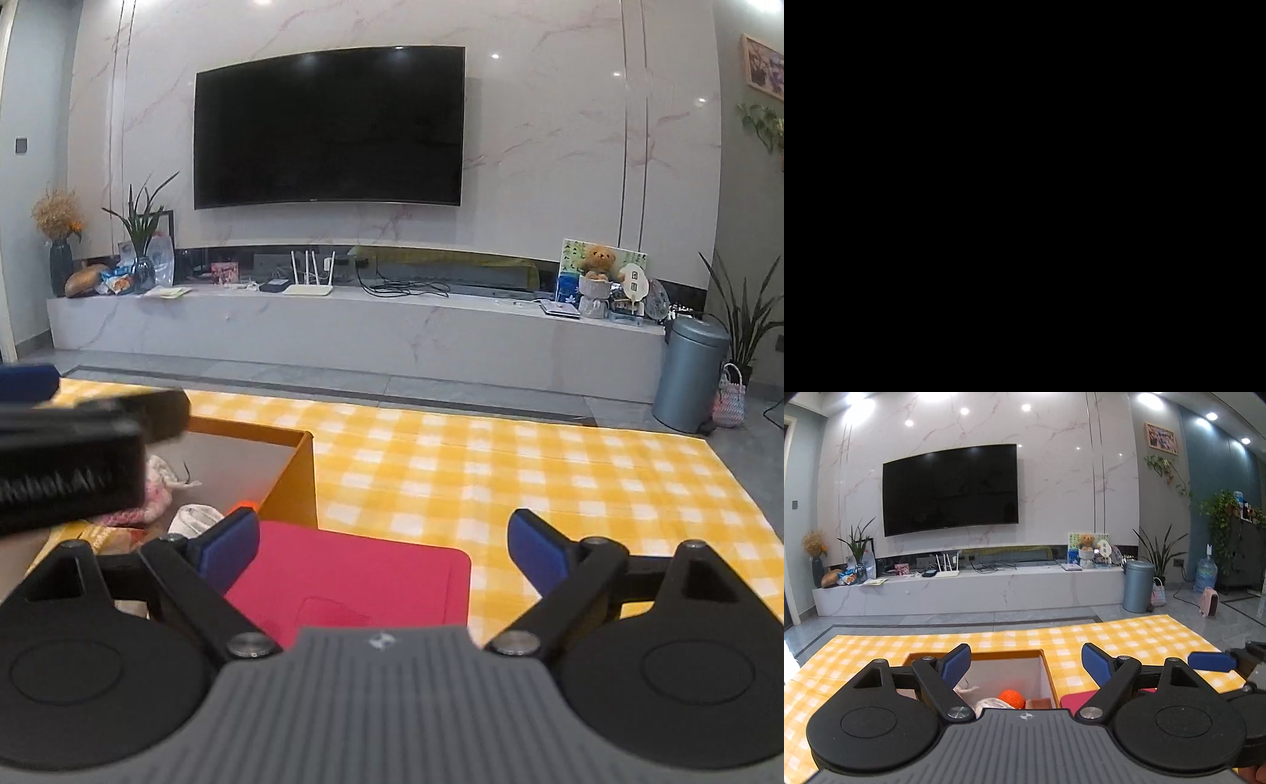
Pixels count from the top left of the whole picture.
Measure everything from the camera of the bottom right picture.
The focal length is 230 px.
As the crow flies, pixel column 1078, row 451 to the yellow checked cloth at column 1130, row 637 is 6 ft.
distance from pixel column 941, row 609 to the open cardboard box at column 995, row 653 is roughly 5 ft
Of the open cardboard box at column 995, row 653 and the yellow checked cloth at column 1130, row 637, the more distant from the viewpoint is the yellow checked cloth.
The distance between the camera and the orange knitted ball at column 1012, row 697 comes out to 1 ft.
The range from the camera to pixel column 937, row 588 is 6 ft.
